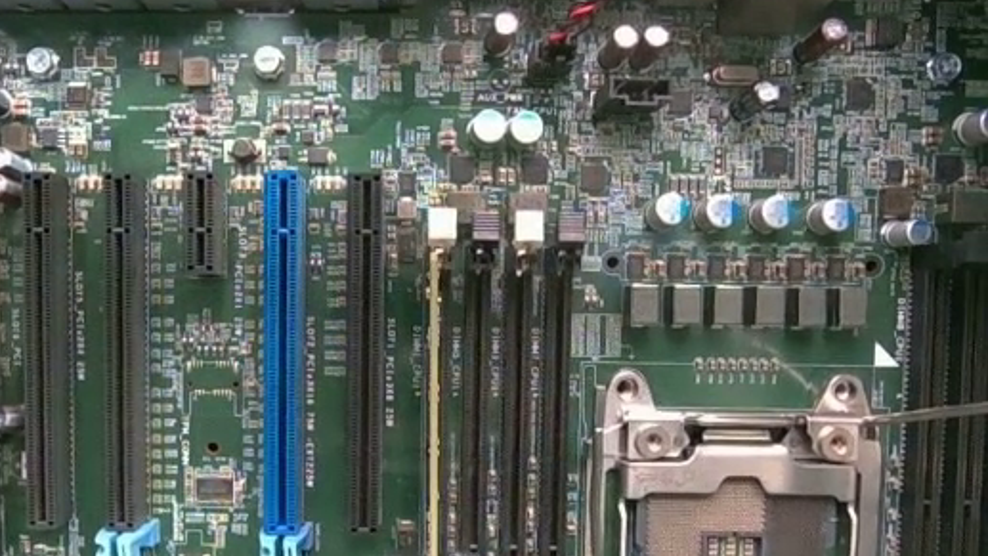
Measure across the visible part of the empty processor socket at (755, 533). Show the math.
Physical span ~ 7.3 cm
Edges: (599, 528), (880, 537)
Span in the image = sqrt((880 - 599)**2 + (537 - 528)**2) = 281 px
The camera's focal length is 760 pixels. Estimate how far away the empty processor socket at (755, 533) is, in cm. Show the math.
Distance from the camera = focal length * physical span / span in the image = 760 * 7.3 / 281 = 19.7 cm
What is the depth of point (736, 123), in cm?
19.1
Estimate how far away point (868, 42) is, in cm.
18.9
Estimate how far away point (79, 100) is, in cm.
19.3
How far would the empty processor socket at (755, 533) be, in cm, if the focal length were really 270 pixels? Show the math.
Distance from the camera = focal length * physical span / span in the image = 270 * 7.3 / 281 = 7.0 cm
